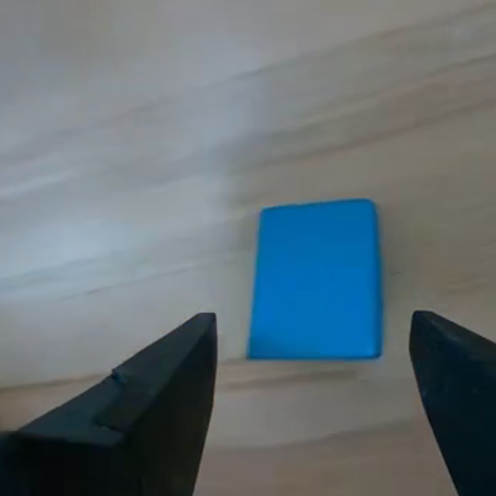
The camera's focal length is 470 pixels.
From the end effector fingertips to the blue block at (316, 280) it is 1.3 centimetres.
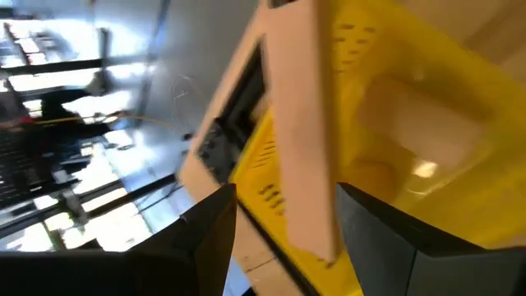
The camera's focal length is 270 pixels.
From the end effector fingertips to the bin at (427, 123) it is 8.5 centimetres.
